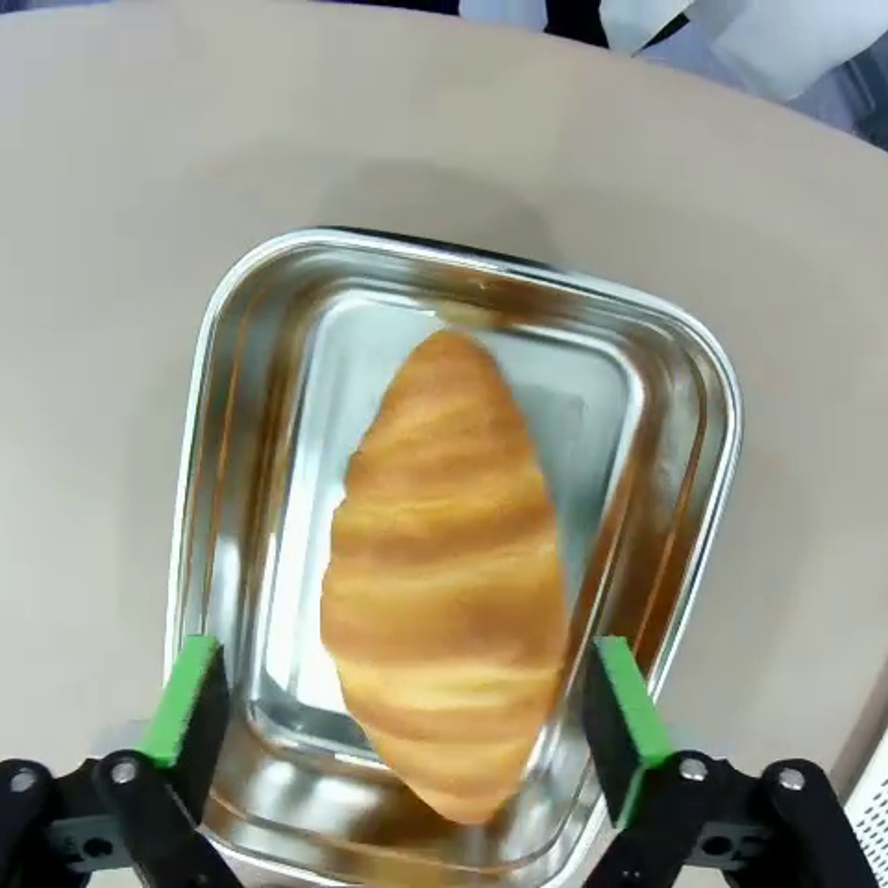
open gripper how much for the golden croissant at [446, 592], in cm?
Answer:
Side to side, the width of the golden croissant at [446, 592] is about 6.6 cm.
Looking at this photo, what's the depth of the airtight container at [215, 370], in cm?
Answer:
The estimated depth of the airtight container at [215, 370] from the camera is 15.5 cm.
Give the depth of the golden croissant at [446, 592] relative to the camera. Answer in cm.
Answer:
The golden croissant at [446, 592] lies at roughly 16.4 cm from the camera.
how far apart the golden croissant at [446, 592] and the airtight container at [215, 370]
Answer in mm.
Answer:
The direct distance between the golden croissant at [446, 592] and the airtight container at [215, 370] works out to 78 mm.
